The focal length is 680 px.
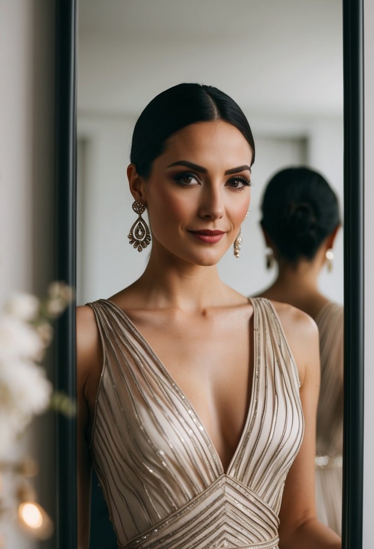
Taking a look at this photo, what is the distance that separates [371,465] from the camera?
4.43ft

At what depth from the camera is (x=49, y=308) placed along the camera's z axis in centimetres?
64

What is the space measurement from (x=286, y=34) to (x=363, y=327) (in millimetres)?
555

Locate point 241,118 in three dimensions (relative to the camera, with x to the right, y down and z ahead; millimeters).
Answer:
(93, -266, 1157)

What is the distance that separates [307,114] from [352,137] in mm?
94

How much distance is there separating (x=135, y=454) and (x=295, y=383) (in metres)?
0.31

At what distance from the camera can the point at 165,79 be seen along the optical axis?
1112 millimetres

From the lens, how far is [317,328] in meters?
1.26

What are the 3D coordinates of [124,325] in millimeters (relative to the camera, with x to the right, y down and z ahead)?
(-102, 83, 1110)

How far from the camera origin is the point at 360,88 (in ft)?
4.10

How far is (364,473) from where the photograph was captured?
135 centimetres

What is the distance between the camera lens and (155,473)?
3.50ft

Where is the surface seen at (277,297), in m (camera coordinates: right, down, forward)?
(0.17, 0.04, 1.24)

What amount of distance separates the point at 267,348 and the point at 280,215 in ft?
0.80

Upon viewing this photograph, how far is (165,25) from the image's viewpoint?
1.12 m

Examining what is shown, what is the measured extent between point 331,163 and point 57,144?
0.52 m

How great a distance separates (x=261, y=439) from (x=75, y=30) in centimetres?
72

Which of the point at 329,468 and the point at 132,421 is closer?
the point at 132,421

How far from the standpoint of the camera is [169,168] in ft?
3.64
